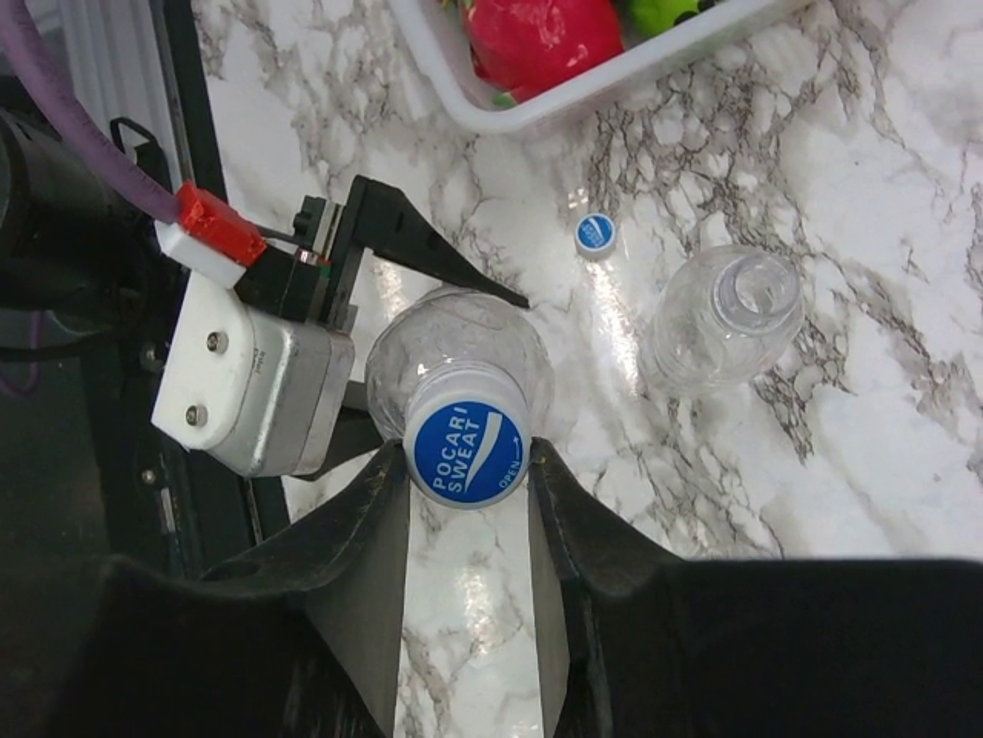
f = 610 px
Q1. Hey, how wide's the cap at (x=469, y=438)?
A1. 2.7 centimeters

Q2. Tell me how far into the scene the cap at (x=469, y=438) sits, measured from the camera.
A2. 12.9 centimeters

Q3. Tell me the distance from the viewpoint to the bottle at (x=728, y=311).
A3. 23.6 centimeters

